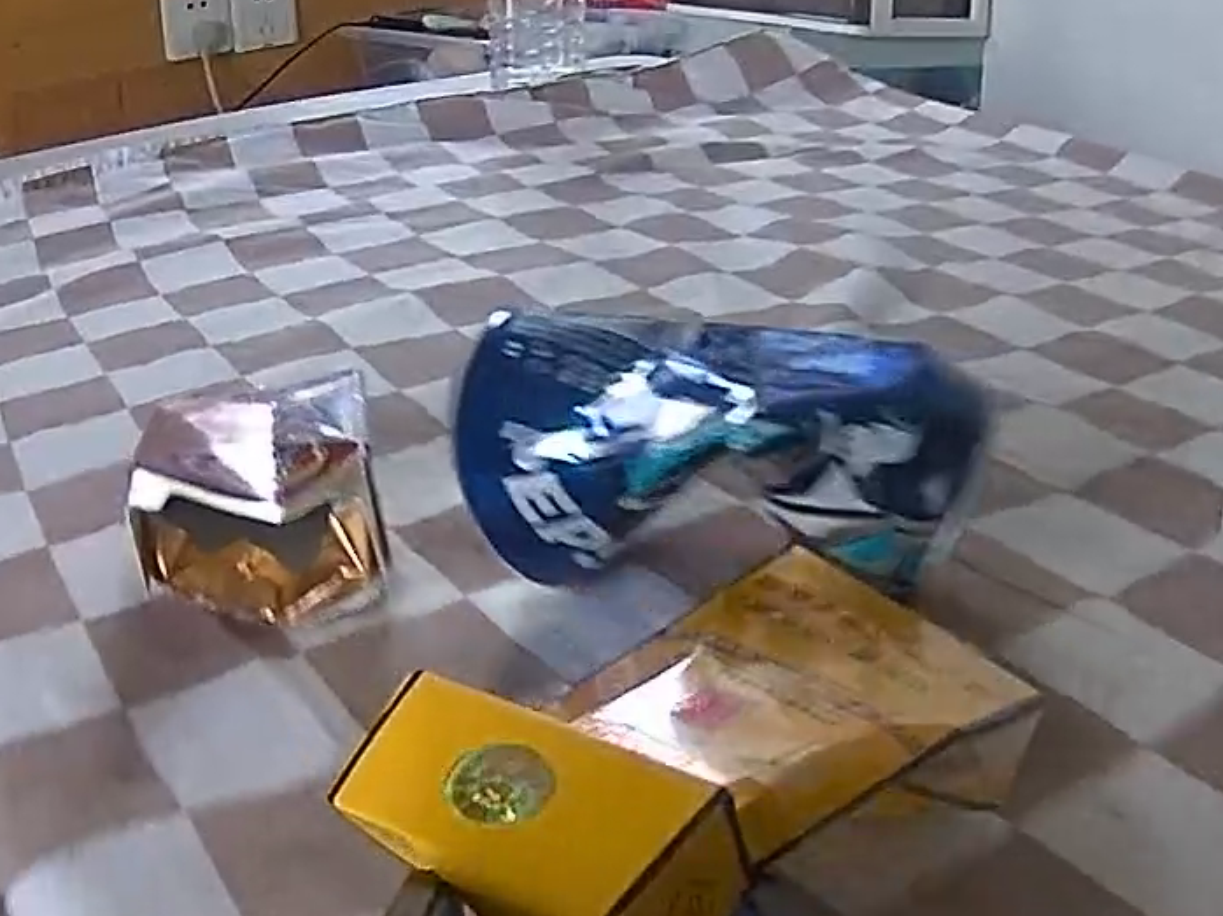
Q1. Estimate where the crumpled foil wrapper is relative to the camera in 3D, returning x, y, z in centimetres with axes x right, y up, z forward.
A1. (-6.8, 1.8, 26.2)

